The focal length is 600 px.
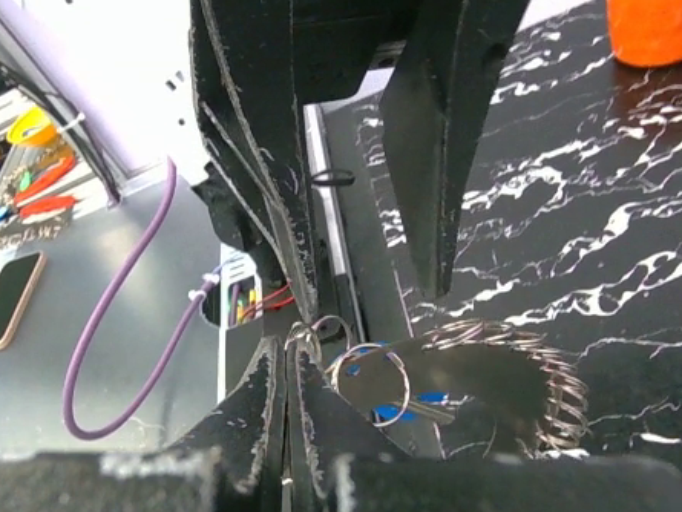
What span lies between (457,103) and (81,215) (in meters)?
0.743

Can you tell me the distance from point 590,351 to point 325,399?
1.165 feet

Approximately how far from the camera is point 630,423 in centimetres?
37.2

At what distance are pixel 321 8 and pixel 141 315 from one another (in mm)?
510

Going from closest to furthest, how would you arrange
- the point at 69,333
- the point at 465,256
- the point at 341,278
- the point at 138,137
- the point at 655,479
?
the point at 655,479 < the point at 465,256 < the point at 341,278 < the point at 69,333 < the point at 138,137

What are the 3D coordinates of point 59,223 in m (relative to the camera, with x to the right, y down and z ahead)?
(-0.395, -0.046, 0.812)

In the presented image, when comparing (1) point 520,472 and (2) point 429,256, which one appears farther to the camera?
(2) point 429,256

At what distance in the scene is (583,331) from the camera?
0.424 m

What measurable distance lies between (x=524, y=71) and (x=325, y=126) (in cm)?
22.6

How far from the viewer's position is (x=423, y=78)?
0.174m

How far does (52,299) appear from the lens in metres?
0.694

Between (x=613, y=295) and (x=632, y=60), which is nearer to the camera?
(x=613, y=295)

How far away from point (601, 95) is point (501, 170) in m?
0.119

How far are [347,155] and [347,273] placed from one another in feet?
0.579

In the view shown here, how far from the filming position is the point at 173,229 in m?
0.695

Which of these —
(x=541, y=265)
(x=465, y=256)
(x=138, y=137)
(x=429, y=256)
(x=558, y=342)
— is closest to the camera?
(x=429, y=256)

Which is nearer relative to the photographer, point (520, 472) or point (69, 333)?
point (520, 472)

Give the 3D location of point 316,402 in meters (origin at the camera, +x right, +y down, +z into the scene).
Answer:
(-0.004, 0.025, 0.101)

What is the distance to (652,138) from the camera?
0.517 m

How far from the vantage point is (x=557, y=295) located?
45.0cm

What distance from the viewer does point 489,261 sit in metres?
0.495

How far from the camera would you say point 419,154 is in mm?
188

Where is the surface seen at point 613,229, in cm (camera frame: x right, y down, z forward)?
(20.6, -2.0, 47.1)
